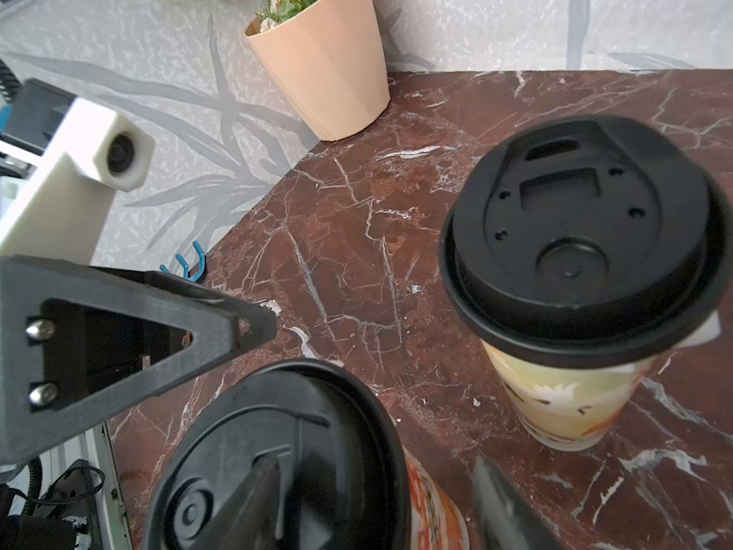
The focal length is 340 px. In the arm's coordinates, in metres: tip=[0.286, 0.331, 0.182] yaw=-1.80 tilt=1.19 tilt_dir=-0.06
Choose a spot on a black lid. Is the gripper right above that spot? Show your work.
Black lid: at (582, 236)
Going straight down, the gripper lands at: (376, 473)
Offset right in the image ≈ 0.071 m
Offset up in the image ≈ 0.055 m
Image right, in the arm's axes = (cos(yaw), sin(yaw)) = (cos(-1.80), sin(-1.80)) = (-0.227, -0.974)
Image up, in the arm's axes = (-sin(yaw), cos(yaw)) = (0.974, -0.227)
Move = offset right · image right + offset up · image up = 0.071 · (-0.227, -0.974) + 0.055 · (0.974, -0.227) = (0.037, -0.082) m
Goal = tip + move = (0.286, 0.331) + (0.037, -0.082) = (0.323, 0.249) m
Distance to move = √(0.037² + (-0.082)²) = 0.090 m
Lined up (within 0.02 m)? 0.090 ≥ 0.02, so no
